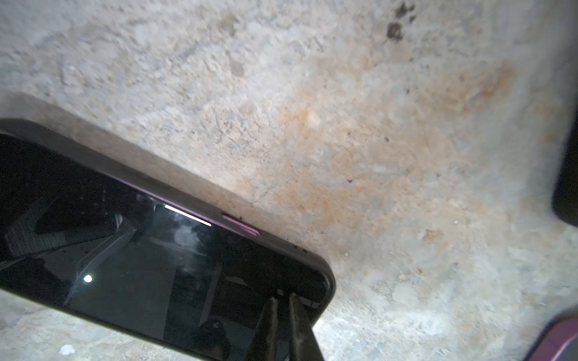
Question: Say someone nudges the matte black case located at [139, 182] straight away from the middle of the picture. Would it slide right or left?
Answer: Left.

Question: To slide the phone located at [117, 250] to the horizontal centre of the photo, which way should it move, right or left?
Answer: Right.

